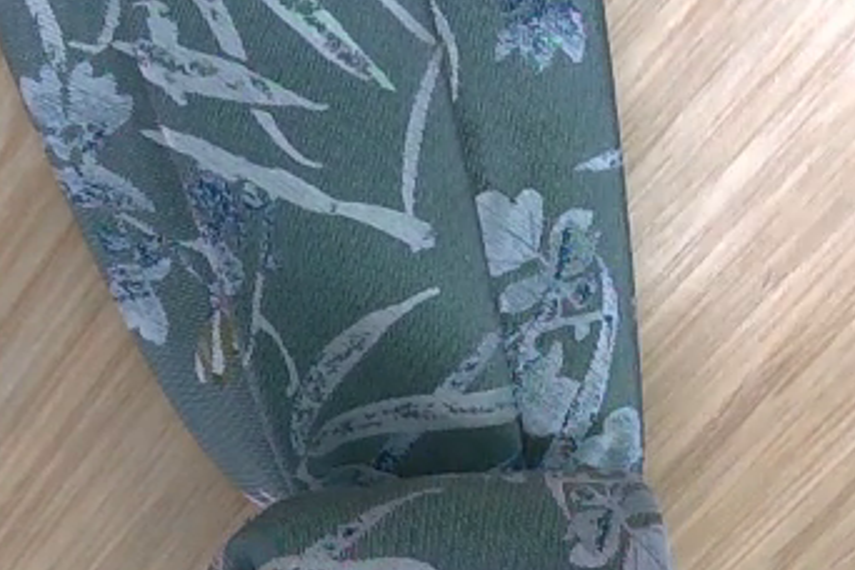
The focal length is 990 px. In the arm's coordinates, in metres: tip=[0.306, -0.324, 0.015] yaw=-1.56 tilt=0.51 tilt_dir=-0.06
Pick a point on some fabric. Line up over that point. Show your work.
Fabric: pixel (301, 38)
Where the gripper would land: (462, 538)
Gap right in the picture ≈ -0.020 m
Gap up in the picture ≈ 0.071 m
Picture right, in the arm's axes = (cos(yaw), sin(yaw)) = (cos(-1.56), sin(-1.56)) = (0.011, -1.000)
Picture up, in the arm's axes = (-sin(yaw), cos(yaw)) = (1.000, 0.011)
Move = gap right × picture right + gap up × picture up = -0.020 × (0.011, -1.000) + 0.071 × (1.000, 0.011) = (0.071, 0.021) m
Target = tip + move = (0.306, -0.324) + (0.071, 0.021) = (0.377, -0.303) m
Distance to move = √(0.071² + 0.021²) = 0.074 m
Already lined up (within 0.02 m)? 0.074 ≥ 0.02, so no
